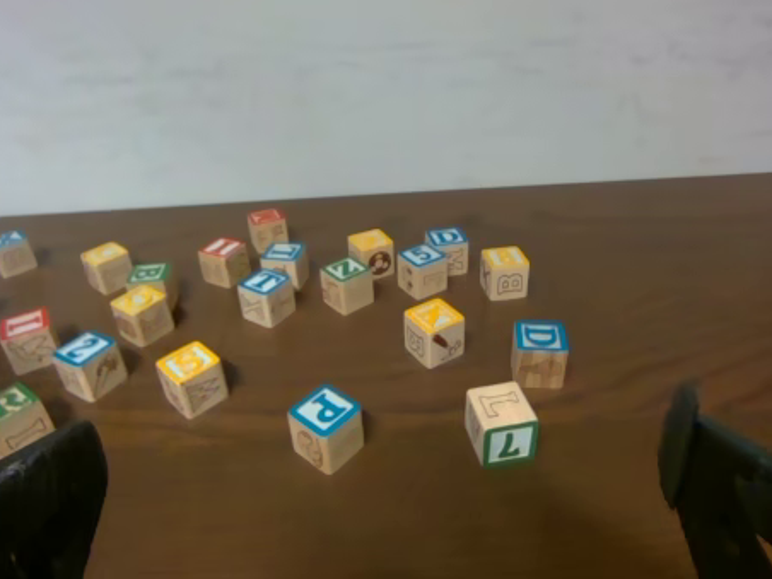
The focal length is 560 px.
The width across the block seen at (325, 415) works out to 4.1cm.
